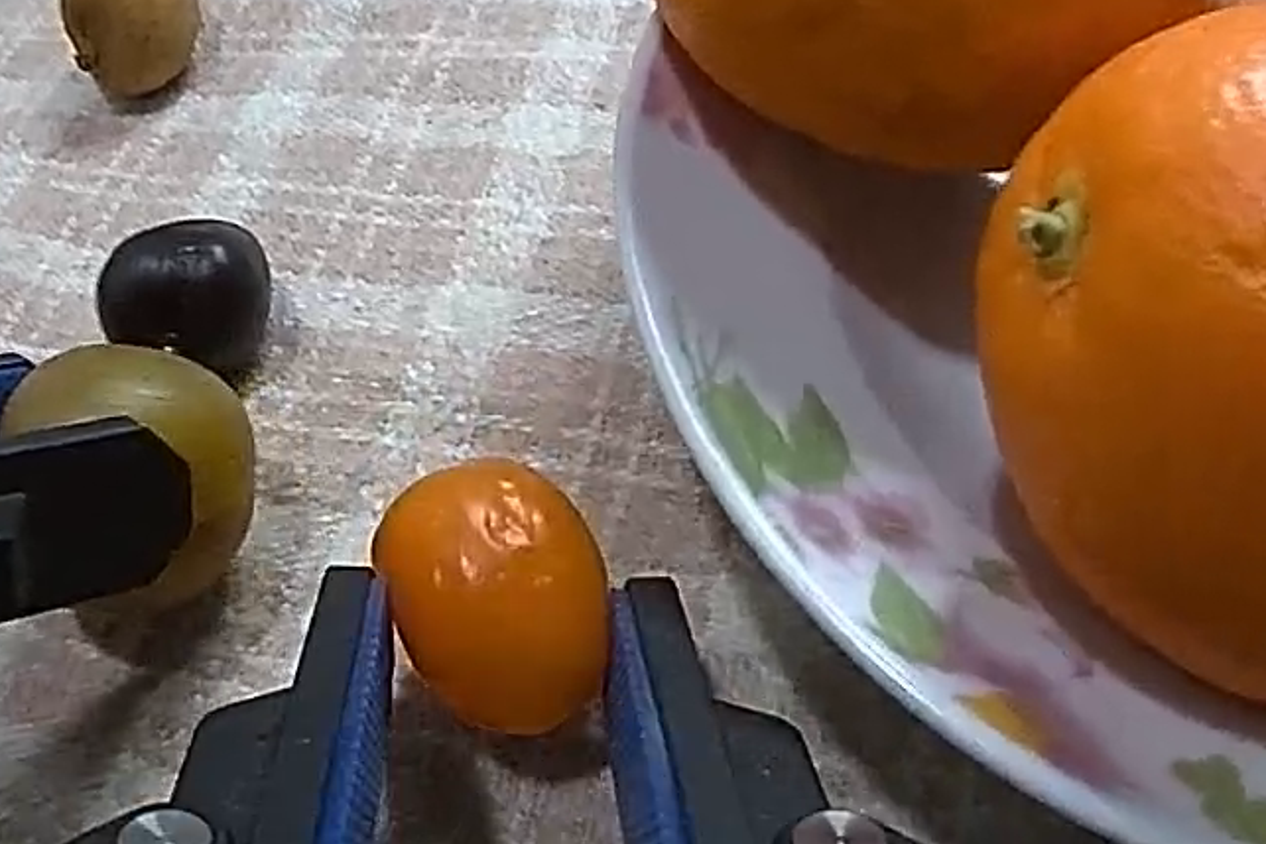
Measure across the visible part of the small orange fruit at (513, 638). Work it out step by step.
Actual size ≈ 3.0 cm
Endpoints: (455, 463), (547, 739)
Size in the image = sqrt((547 - 455)^2 + (739 - 463)^2) = 291 px
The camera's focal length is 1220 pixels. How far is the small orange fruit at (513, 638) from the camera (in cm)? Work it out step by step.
Distance from the camera = focal length * actual size / size in the image = 1220 * 3.0 / 291 = 12.6 cm
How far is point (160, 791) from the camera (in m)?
0.133
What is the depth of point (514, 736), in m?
0.131
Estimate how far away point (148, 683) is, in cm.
14.3
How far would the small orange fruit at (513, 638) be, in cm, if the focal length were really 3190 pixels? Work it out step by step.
Distance from the camera = focal length * actual size / size in the image = 3190 * 3.0 / 291 = 32.9 cm
